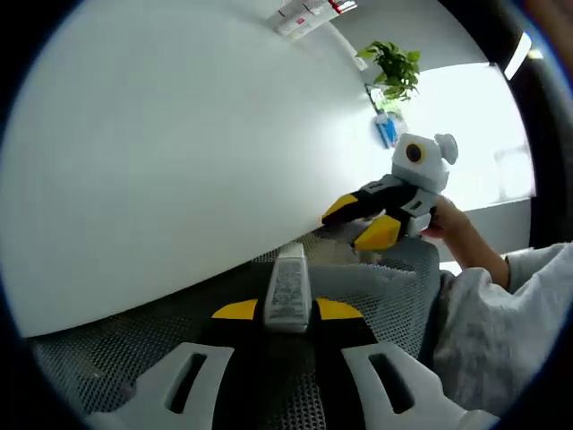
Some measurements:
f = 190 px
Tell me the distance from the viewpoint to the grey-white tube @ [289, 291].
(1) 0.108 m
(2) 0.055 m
1
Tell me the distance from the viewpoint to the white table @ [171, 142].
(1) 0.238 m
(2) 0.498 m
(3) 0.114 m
3
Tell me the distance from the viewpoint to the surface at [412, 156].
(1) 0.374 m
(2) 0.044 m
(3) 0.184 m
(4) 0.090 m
3
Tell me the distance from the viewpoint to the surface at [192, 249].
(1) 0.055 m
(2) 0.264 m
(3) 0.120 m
3
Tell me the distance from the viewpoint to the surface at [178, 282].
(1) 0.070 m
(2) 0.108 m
2
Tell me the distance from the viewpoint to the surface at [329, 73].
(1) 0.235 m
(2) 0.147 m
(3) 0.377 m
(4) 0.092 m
3
